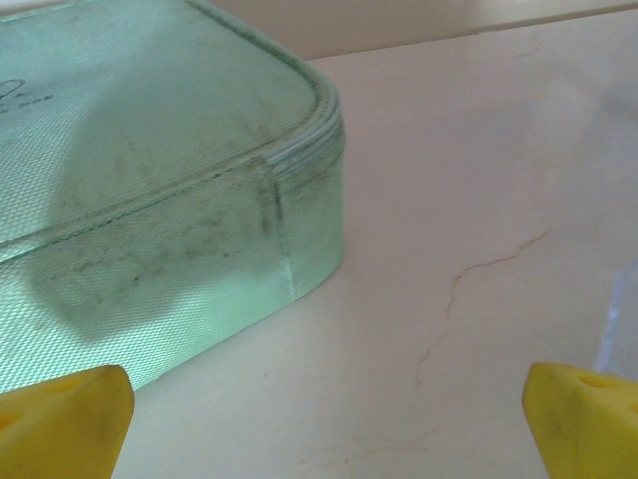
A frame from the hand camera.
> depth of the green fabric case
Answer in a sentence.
Relative to the camera, the green fabric case sits at a depth of 122 millimeters.
